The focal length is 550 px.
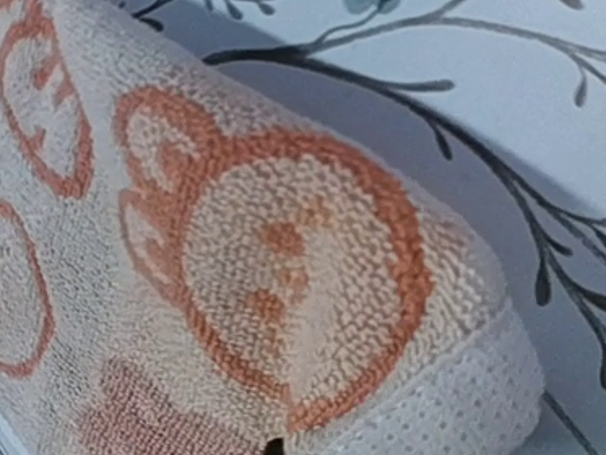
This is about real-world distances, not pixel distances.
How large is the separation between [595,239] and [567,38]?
3.1 centimetres

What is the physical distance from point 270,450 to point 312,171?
47 mm

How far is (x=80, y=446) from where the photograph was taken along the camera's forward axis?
128 mm

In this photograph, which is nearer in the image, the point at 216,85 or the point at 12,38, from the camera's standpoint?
the point at 216,85

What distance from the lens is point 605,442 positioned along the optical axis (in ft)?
0.254

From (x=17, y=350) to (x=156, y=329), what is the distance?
0.192 ft

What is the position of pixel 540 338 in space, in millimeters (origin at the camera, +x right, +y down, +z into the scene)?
(37, 18, 82)

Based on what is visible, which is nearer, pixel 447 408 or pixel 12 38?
pixel 447 408

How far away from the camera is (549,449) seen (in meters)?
0.082

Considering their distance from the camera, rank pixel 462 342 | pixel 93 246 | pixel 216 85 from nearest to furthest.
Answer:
1. pixel 462 342
2. pixel 216 85
3. pixel 93 246

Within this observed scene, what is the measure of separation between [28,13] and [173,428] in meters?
0.102

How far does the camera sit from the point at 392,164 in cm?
9.1

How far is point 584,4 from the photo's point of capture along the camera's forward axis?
0.241ft

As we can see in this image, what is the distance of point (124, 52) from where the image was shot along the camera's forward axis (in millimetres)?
101

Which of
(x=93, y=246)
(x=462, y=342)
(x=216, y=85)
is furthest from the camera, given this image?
(x=93, y=246)

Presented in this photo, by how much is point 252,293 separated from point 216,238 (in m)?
0.011

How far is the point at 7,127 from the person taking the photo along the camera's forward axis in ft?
0.418

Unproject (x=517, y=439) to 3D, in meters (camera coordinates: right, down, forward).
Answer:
(0.032, 0.032, 0.075)

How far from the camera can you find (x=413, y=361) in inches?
2.95

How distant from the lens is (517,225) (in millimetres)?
82

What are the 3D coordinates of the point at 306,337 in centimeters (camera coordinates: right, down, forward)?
(0.0, 1.7, 8.7)

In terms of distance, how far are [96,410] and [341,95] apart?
0.301 ft
